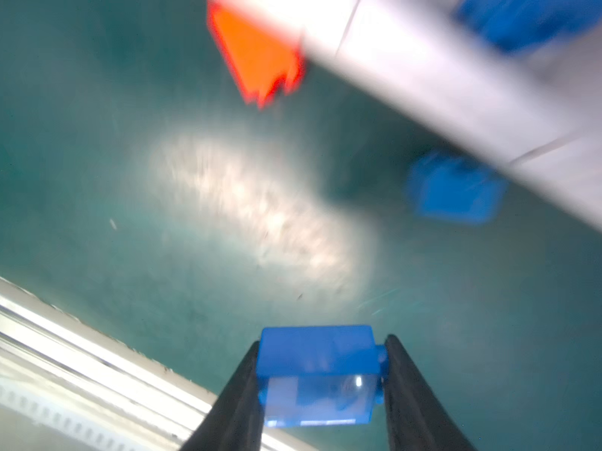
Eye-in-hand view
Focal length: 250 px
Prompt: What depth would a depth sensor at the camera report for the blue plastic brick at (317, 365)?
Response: 79 mm

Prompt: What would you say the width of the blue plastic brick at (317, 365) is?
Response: 37 mm

